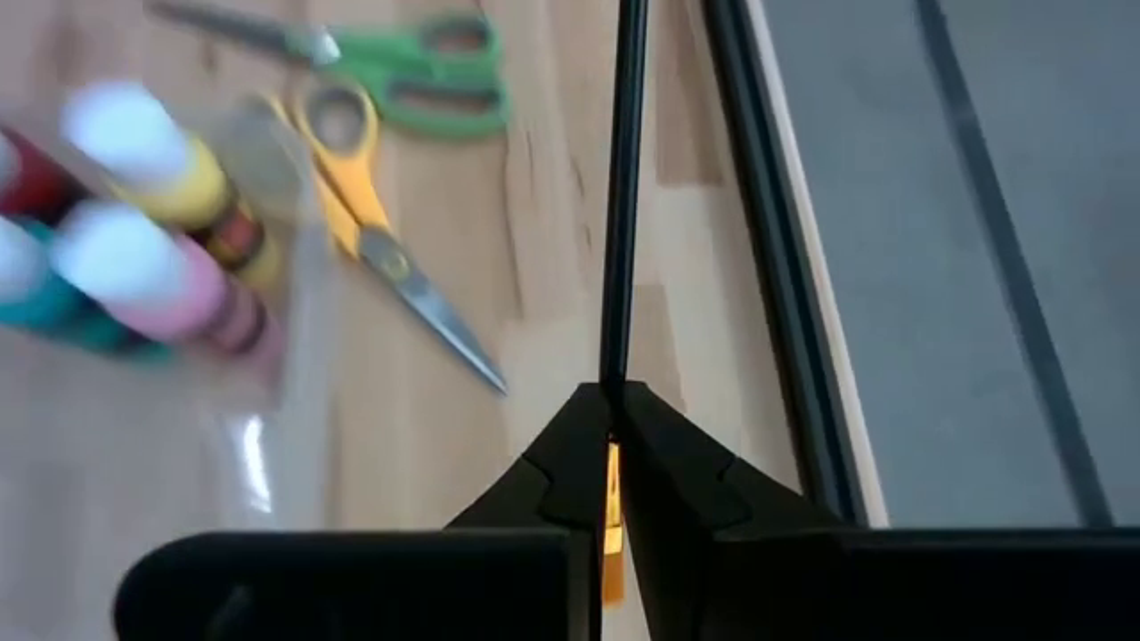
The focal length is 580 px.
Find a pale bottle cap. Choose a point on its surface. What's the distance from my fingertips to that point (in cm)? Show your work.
Where the fingertips would meet: at (623, 414), depth ≈ 10.9 cm
Pale bottle cap: at (116, 255), depth ≈ 16.5 cm
Forward = object depth − fingertip depth = 16.5 − 10.9 = 5.6 cm
Right of the fingertips ≈ -14.0 cm
Down from the fingertips ≈ -3.6 cm
Total distance = √(forward² + right² + down²) = √(5.6² + (-14.0)² + (-3.6)²) = 15.5 cm
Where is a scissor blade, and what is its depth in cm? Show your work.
Pixel: (382, 251)
Opposite edges: (361, 231), (492, 362)
Size in pixels = √((492 − 361)² + (362 − 231)²) = 185 px
Physical size ≈ 9.1 cm
Distance from the camera = focal length × physical size ÷ size in pixels = 580 × 9.1 ÷ 185 = 28.5 cm
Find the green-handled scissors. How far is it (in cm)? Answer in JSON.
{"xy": [424, 68], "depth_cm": 30.7}
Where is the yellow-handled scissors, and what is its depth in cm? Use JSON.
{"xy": [330, 113], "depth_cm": 30.4}
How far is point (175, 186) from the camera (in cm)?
19.6
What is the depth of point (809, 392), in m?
0.289
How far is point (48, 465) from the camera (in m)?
0.241
